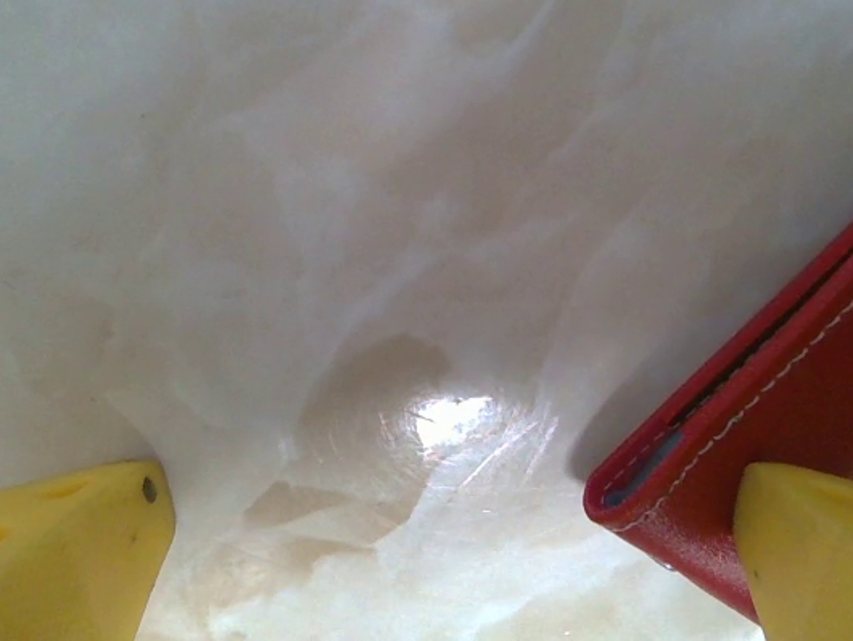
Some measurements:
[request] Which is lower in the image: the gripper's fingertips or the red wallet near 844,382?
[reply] the gripper's fingertips
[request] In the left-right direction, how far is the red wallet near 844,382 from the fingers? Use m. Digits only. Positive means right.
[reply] +0.056
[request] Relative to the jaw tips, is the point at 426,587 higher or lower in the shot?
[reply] lower
